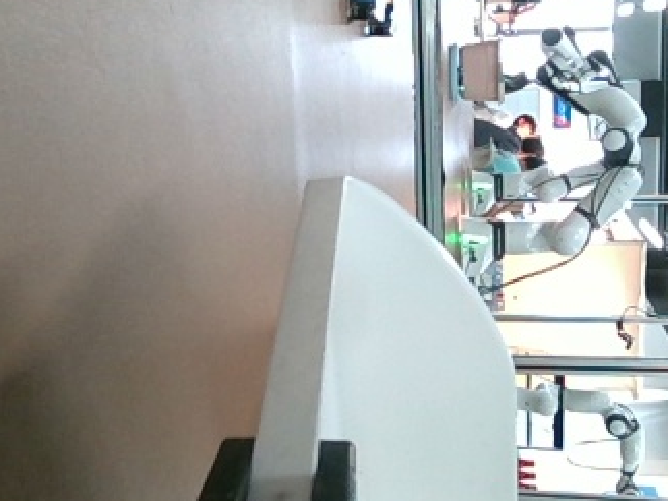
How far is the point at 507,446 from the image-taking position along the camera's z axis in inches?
11.69

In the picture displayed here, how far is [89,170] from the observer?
10.55 inches

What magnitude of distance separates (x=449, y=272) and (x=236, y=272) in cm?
17.5

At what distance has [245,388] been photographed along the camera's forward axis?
1.442ft

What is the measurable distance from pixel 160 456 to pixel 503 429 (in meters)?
0.136

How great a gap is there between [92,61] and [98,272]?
0.236ft

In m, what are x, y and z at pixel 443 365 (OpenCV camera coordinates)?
(0.037, 0.039, 0.276)

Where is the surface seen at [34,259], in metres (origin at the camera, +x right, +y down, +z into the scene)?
(-0.088, 0.003, 0.236)

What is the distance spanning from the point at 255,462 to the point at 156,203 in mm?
193

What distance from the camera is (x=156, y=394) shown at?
0.324m

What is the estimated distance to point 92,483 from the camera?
0.893ft

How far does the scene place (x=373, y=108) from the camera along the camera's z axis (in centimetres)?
91.2

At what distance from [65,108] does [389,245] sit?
0.112m

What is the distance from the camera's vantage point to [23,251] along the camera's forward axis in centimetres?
23.0

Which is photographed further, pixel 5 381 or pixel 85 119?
pixel 85 119

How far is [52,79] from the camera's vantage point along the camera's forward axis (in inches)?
9.66

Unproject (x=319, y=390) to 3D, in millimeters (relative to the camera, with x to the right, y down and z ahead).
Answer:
(-3, 27, 159)

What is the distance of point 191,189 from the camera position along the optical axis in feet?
1.184

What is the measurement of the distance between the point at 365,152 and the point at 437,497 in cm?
61.3
